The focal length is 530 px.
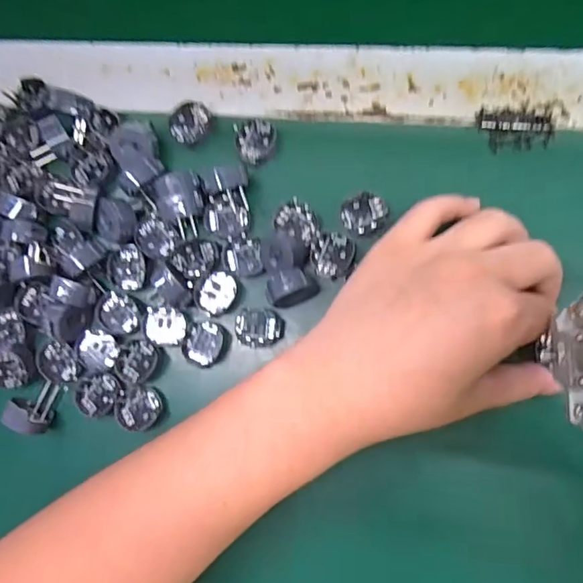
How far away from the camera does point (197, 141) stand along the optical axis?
0.344 meters

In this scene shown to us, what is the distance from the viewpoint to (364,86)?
1.110 ft

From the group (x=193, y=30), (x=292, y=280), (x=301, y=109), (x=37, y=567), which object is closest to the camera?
(x=37, y=567)

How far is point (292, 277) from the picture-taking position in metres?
0.309

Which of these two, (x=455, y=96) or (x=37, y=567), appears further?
(x=455, y=96)

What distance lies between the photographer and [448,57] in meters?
0.332

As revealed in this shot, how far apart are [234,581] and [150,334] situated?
15.1 cm

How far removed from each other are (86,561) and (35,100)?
0.944 feet

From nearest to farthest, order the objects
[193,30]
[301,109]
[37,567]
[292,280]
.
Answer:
[37,567], [292,280], [301,109], [193,30]

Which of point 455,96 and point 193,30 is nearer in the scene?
point 455,96

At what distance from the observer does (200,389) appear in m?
0.327

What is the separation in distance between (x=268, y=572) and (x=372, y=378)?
0.489 feet

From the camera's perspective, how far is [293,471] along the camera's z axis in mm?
243

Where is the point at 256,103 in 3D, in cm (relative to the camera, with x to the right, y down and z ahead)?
(-2.3, -12.3, 34.7)

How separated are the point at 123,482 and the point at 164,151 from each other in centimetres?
20.7

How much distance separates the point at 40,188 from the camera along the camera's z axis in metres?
0.352

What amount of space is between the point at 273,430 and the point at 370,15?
1.493ft

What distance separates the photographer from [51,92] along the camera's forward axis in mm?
350

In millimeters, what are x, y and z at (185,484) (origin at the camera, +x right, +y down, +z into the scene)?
(-48, 88, 243)

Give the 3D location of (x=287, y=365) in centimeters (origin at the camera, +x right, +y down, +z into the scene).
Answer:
(-0.2, 3.5, 24.9)

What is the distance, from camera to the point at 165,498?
0.244 meters

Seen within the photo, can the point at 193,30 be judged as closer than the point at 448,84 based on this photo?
No

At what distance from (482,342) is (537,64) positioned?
19.6 centimetres
